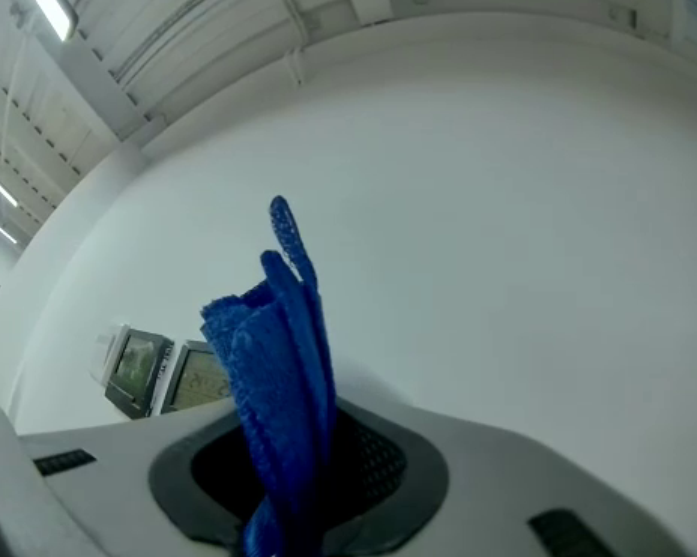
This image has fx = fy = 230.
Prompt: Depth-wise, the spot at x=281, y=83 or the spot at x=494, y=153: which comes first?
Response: the spot at x=494, y=153

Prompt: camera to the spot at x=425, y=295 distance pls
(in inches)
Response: approx. 5.8 in

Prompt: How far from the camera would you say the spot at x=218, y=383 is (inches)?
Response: approx. 5.4 in

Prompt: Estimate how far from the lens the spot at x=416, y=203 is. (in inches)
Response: approx. 7.7 in

